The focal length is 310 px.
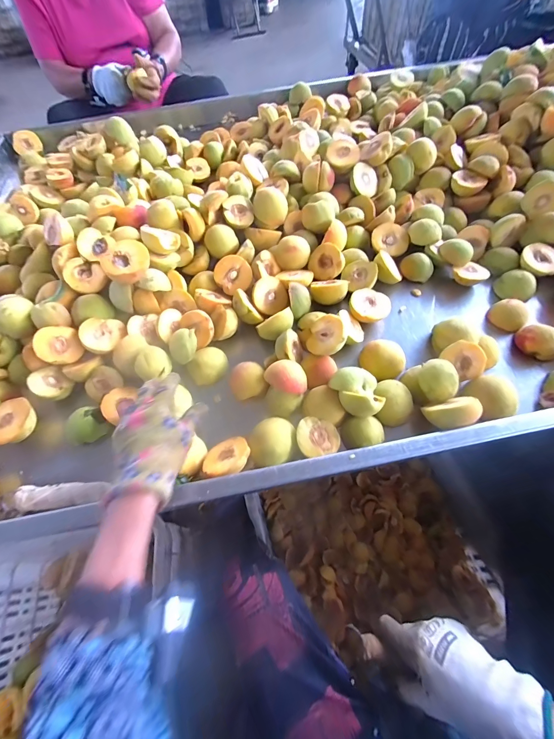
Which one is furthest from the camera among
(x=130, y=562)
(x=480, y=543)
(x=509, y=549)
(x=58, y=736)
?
(x=480, y=543)

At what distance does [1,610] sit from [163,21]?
1.740 metres

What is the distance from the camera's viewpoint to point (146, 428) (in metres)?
0.351

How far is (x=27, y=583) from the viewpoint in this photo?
0.633m

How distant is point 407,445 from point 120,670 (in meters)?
0.331

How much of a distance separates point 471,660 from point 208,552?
21.28 inches

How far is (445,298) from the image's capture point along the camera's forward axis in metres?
0.559

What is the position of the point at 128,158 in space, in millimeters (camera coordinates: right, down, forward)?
(-349, -498, 735)

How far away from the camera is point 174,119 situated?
0.983m

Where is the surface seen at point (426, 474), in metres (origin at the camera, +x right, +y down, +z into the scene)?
(0.271, 0.191, 0.567)

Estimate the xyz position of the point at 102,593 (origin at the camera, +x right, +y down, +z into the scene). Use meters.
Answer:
(-0.139, 0.179, 0.249)

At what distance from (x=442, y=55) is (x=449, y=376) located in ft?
4.287

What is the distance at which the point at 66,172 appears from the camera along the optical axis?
0.759 metres

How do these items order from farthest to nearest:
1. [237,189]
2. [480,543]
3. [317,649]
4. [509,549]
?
[237,189], [480,543], [509,549], [317,649]

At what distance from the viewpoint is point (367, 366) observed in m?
0.474

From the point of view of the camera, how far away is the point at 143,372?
0.451 metres

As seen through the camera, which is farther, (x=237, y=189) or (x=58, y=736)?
(x=237, y=189)

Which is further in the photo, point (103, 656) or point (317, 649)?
point (317, 649)

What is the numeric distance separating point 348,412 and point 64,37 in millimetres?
1544

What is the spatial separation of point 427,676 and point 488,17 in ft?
6.014

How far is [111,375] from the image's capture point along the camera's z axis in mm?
468

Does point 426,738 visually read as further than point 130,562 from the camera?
Yes

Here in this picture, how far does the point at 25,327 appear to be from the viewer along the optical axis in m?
0.506
